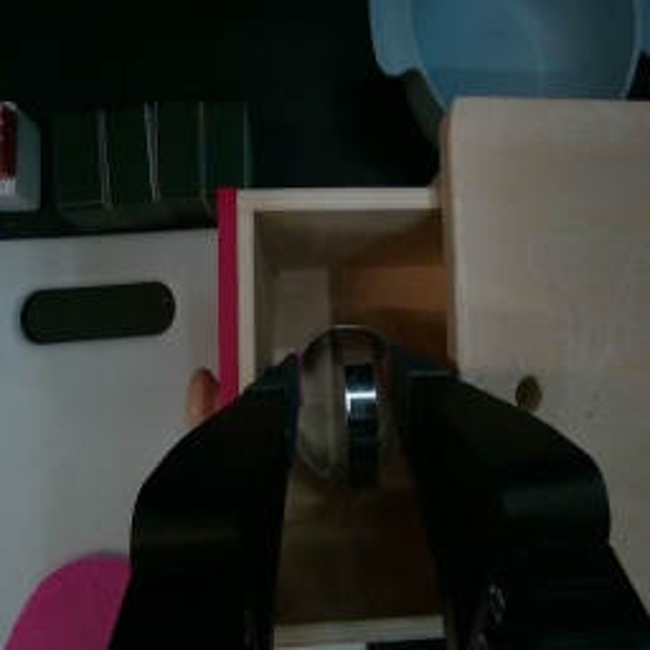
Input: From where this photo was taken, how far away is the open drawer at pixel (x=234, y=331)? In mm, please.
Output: 124 mm from the camera.
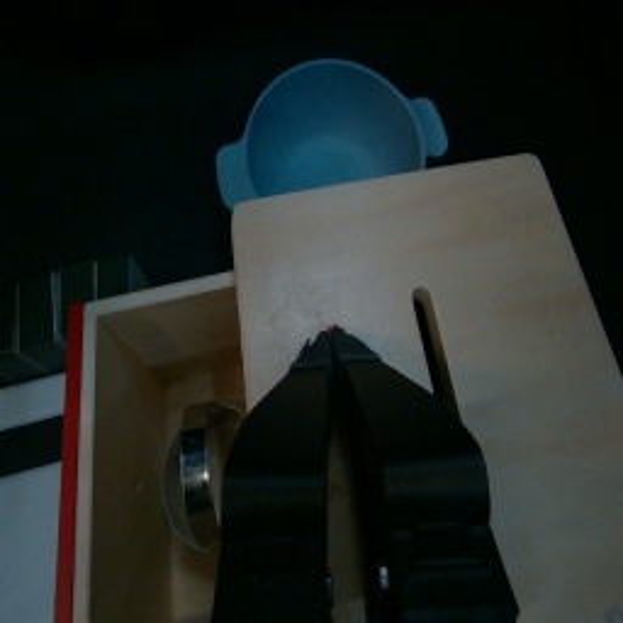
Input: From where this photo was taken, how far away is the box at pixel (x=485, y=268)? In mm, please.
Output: 153 mm from the camera.
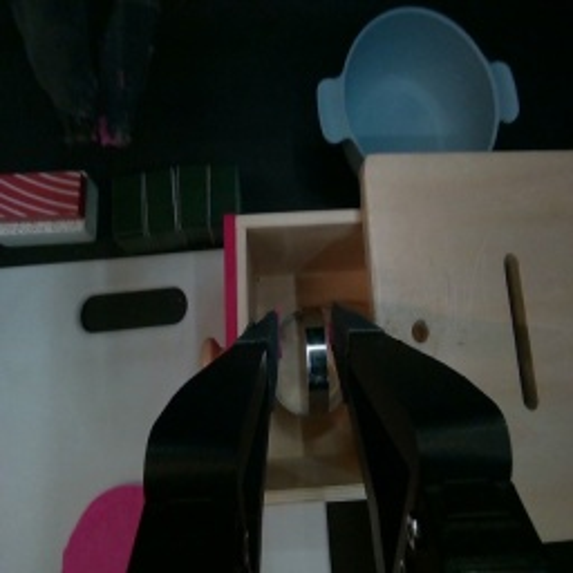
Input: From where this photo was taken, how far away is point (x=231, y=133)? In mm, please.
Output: 310 mm from the camera.
